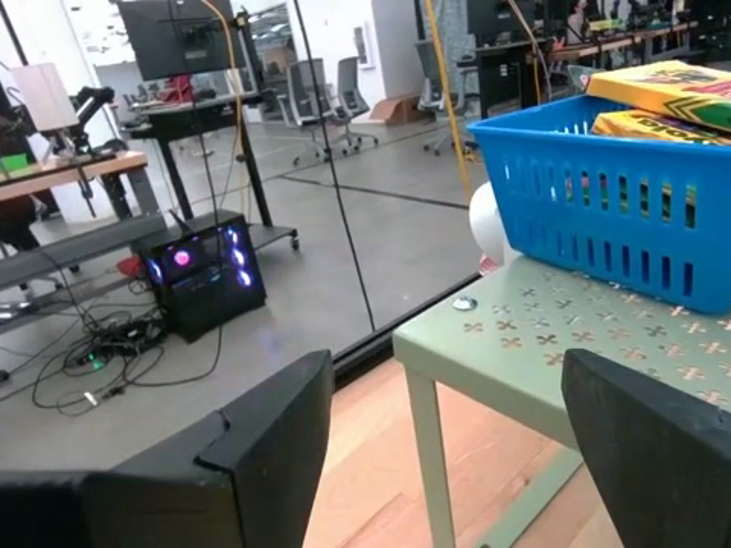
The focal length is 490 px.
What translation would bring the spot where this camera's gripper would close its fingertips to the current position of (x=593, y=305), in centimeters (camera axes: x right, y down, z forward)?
(6.6, -0.8, 6.9)

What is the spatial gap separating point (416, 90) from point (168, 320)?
5.05 m

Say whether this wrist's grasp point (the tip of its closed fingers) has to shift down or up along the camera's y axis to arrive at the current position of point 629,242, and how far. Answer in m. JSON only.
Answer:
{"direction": "up", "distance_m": 0.031}

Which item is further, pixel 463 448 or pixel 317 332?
pixel 317 332

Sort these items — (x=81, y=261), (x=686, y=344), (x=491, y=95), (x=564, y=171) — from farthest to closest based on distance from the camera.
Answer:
(x=491, y=95), (x=81, y=261), (x=564, y=171), (x=686, y=344)

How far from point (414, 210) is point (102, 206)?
6.332 ft

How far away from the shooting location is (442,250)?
278.1cm

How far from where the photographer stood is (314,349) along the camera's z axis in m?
2.08

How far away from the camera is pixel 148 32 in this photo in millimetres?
2411

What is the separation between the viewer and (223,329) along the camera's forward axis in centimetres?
236.7

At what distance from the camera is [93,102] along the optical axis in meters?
2.30

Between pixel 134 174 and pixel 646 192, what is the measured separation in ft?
8.49

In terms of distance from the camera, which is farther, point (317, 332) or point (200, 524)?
point (317, 332)

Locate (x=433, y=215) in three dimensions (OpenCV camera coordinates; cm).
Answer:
(46.8, -39.9, 334.9)

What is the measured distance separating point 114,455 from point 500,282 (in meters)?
1.77

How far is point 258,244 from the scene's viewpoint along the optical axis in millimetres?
3026

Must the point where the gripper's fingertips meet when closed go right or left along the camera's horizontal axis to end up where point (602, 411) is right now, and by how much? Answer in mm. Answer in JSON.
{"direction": "right", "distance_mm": 24}

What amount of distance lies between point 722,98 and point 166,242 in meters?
2.25

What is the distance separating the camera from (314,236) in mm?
3385

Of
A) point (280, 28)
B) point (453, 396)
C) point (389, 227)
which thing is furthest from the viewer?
point (280, 28)

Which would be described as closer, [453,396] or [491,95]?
[453,396]

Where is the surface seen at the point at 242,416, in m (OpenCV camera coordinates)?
(-0.018, 0.021, 0.074)

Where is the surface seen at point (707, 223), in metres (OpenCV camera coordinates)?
(0.103, -0.015, 0.140)

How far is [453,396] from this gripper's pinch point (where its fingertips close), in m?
0.28

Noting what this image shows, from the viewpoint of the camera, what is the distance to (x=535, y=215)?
7.77 inches

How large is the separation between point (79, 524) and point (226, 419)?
36 mm

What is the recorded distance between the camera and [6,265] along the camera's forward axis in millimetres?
2034
